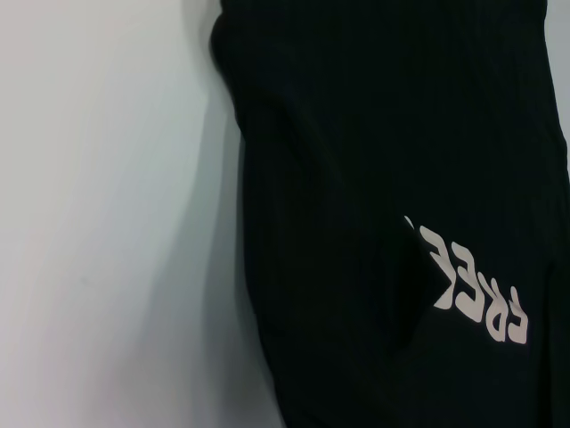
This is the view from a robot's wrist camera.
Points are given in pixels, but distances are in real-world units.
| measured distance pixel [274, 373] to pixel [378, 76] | 8.7 in |
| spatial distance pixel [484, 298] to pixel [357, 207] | 5.9 in |
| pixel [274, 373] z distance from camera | 9.1 in |
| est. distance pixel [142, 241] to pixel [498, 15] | 20.7 in |
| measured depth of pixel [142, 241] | 7.9 in |
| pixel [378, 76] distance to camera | 14.4 in |
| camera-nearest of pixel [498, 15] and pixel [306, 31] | Pixel [306, 31] |
